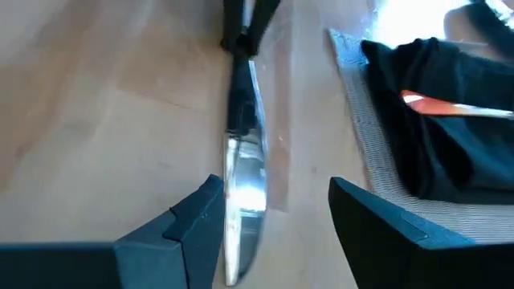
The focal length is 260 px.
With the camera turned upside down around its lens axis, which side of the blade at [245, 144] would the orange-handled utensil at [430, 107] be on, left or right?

left

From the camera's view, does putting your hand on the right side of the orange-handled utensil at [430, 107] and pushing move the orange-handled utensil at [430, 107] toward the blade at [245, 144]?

yes

